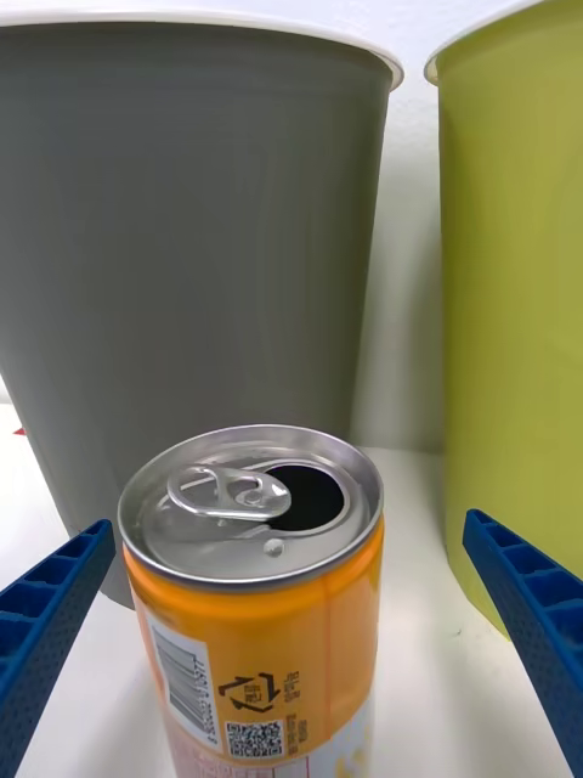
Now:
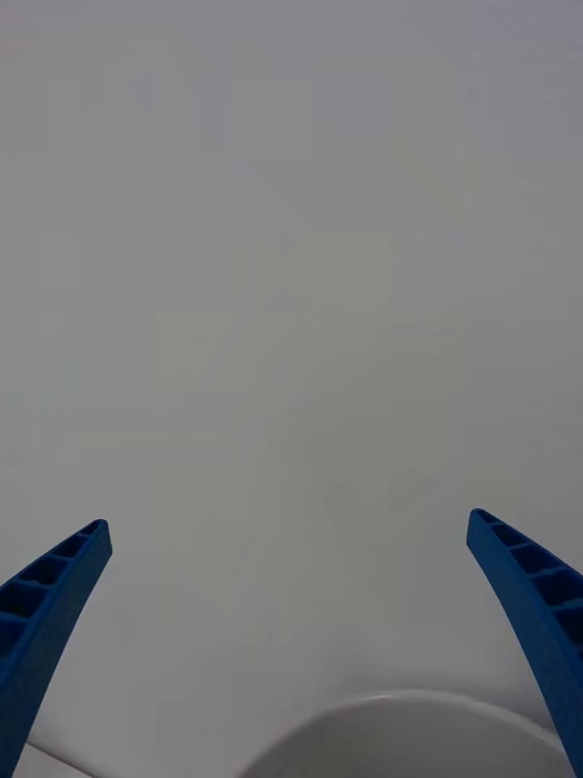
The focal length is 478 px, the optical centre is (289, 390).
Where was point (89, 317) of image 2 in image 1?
out of view
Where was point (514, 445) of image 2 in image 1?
out of view
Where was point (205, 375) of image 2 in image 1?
out of view
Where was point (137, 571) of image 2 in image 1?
out of view
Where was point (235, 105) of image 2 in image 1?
out of view
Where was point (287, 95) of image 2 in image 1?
out of view
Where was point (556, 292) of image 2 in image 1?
out of view
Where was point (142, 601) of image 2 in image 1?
out of view
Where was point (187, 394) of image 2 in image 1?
out of view
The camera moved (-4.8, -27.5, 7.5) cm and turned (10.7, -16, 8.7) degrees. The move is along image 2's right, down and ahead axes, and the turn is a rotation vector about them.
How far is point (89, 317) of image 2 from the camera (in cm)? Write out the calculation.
Same point in image 1: out of view, so can't triangulate
Depth by eye: about 32.0 cm
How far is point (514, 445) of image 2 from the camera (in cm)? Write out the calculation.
Same point in image 1: out of view, so can't triangulate
Depth by eye: about 21.6 cm
